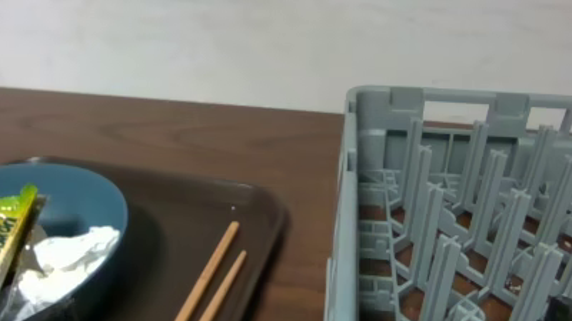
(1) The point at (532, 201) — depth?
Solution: About 39.8cm from the camera.
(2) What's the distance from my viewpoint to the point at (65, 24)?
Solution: The point at (65, 24) sits about 62.8cm away.
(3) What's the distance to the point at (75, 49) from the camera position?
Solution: Depth: 64.2cm.
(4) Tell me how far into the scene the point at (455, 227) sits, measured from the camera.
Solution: Somewhere near 37.4cm.
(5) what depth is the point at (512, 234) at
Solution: About 29.3cm.
